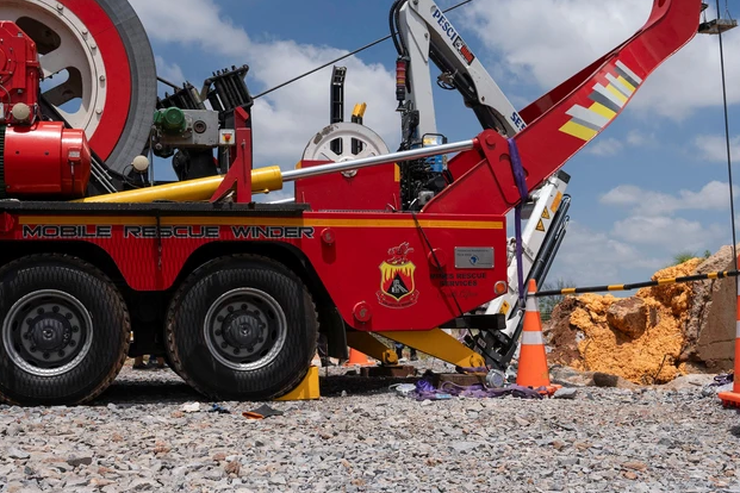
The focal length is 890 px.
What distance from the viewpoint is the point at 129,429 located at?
16.6 ft

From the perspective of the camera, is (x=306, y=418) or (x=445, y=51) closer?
(x=306, y=418)

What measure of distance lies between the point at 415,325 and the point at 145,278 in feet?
6.63

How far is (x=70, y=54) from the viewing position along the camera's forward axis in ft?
23.1

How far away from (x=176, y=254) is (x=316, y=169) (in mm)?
1284

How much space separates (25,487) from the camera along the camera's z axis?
11.8ft

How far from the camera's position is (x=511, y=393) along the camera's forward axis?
6887mm

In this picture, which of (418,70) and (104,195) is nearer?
(104,195)

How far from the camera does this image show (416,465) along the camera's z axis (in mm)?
4157

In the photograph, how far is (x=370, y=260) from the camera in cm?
668

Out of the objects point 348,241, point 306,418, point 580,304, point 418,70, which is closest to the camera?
point 306,418

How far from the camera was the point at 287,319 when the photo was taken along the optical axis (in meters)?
6.43

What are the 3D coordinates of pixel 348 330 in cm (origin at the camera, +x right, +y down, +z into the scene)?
(-18, 69, 734)

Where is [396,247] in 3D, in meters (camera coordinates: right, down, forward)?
(0.20, 0.00, 6.73)

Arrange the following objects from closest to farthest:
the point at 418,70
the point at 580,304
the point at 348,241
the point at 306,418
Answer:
the point at 306,418, the point at 348,241, the point at 418,70, the point at 580,304

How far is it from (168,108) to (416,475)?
4.11 m

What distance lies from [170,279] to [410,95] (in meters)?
2.97

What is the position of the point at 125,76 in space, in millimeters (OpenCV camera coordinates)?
(-1923, -1337, 7043)

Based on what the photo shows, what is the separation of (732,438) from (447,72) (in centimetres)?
462

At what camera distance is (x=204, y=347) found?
20.7ft

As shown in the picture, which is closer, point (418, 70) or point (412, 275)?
point (412, 275)

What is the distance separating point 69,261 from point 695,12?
5934 millimetres

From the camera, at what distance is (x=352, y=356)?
11.3 metres
